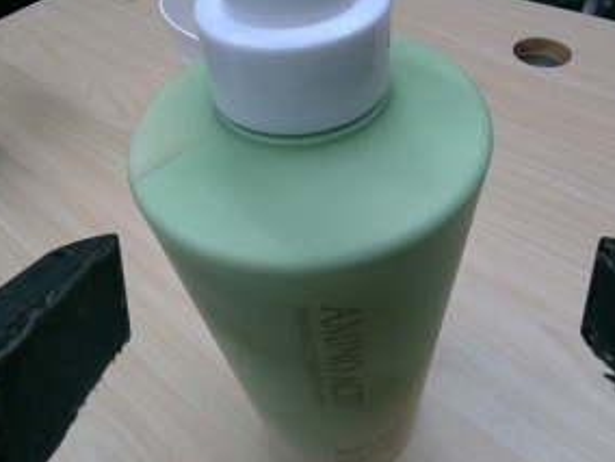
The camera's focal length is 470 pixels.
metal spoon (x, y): Not in view.
